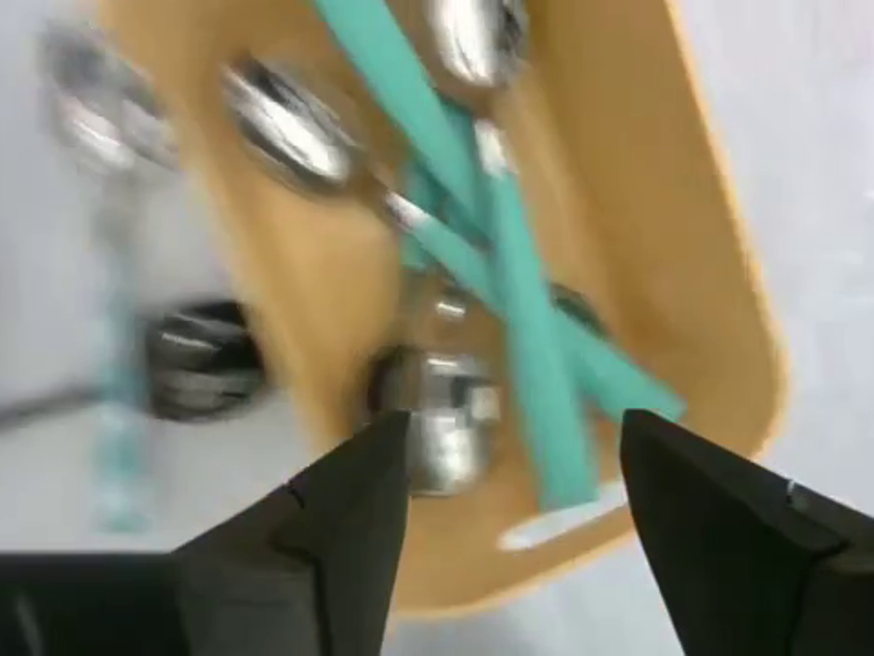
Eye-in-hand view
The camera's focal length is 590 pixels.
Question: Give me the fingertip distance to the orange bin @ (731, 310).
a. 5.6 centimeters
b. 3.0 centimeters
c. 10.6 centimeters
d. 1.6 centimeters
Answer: c.

